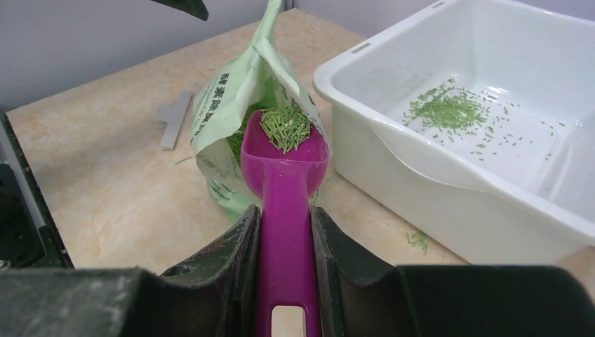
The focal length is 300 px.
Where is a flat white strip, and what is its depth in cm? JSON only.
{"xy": [174, 116], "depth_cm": 51.2}
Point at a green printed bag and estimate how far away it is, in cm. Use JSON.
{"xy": [235, 98], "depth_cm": 23.5}
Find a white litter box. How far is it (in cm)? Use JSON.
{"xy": [365, 95], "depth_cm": 41.7}
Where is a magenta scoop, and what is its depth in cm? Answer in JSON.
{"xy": [285, 182], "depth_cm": 15.7}
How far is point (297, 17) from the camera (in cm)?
81.0
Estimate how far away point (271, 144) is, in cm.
22.2
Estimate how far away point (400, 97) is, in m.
0.520
